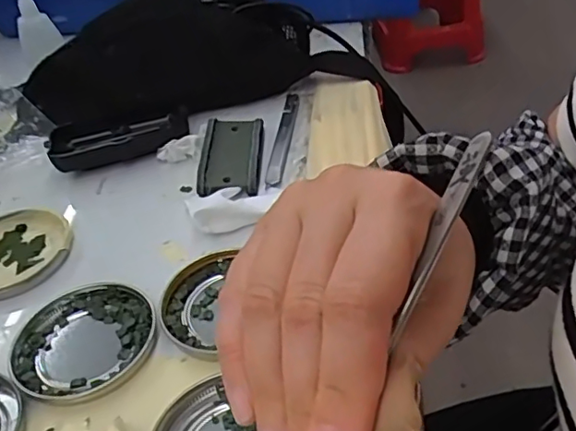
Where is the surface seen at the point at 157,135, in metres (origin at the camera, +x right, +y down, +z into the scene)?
(-0.109, -0.068, 0.487)

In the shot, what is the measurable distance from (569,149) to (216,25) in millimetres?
286

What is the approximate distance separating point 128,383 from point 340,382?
0.197 metres

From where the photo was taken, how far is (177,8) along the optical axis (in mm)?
487

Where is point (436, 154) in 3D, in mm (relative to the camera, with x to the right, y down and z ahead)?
(66, -27, 251)

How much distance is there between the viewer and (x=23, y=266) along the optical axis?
1.296 feet

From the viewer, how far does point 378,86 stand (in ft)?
1.797

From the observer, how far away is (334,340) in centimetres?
15.0

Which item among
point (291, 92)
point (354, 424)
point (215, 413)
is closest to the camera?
point (354, 424)

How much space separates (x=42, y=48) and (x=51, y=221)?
0.998ft

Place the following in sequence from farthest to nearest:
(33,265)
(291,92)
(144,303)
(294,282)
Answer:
(291,92) → (33,265) → (144,303) → (294,282)

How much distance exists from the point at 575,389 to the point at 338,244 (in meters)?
0.113

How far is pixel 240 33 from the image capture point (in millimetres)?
483

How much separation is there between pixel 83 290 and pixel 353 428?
0.852 feet

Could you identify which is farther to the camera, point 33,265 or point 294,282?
point 33,265

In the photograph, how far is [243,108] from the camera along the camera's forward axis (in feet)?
1.736

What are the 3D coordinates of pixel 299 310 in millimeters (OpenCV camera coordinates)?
(3, 26, 161)

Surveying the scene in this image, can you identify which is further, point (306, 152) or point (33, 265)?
point (306, 152)

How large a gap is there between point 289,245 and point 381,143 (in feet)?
0.999

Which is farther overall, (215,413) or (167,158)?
(167,158)

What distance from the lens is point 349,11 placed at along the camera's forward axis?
62.8cm

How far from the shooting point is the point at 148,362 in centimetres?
32.0

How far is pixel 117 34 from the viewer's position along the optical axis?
0.500m
